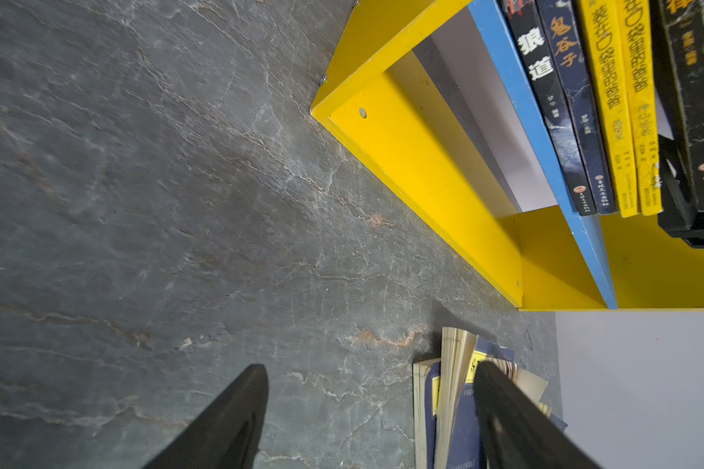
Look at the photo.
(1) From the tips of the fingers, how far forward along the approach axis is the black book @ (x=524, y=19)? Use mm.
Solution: 112 mm
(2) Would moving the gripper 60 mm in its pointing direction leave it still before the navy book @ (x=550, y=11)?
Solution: Yes
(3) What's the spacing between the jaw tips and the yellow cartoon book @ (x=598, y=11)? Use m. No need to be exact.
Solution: 0.19 m
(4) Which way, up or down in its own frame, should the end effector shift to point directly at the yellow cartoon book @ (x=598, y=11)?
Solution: Up
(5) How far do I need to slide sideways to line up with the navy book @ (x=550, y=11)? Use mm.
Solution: Right by 97 mm
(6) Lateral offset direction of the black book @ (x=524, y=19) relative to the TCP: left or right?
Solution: Right
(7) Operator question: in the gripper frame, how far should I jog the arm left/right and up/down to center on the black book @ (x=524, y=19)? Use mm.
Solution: Right by 87 mm and up by 116 mm
